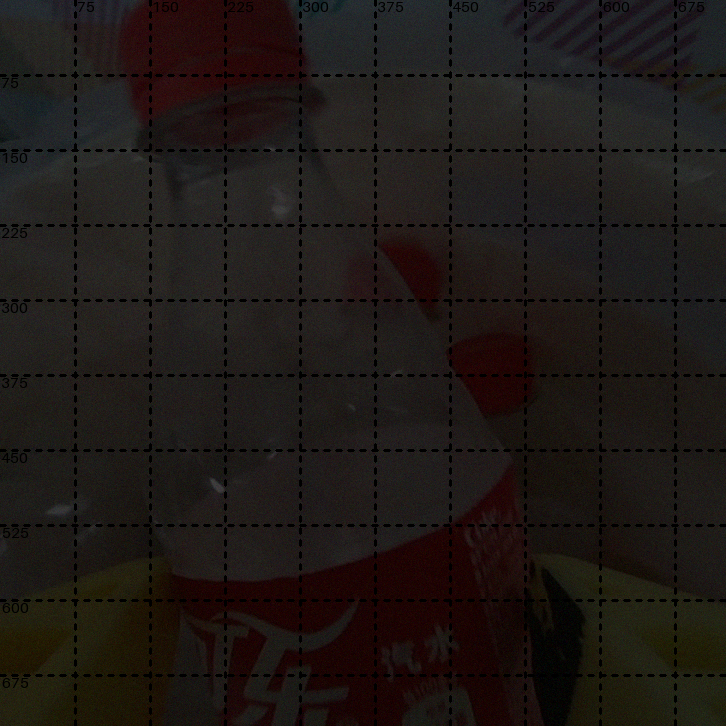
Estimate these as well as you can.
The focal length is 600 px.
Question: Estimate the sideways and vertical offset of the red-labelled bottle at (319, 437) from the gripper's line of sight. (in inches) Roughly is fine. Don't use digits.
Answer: zero inches to the left; one inch up

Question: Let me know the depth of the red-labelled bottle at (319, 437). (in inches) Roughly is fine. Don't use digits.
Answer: three inches

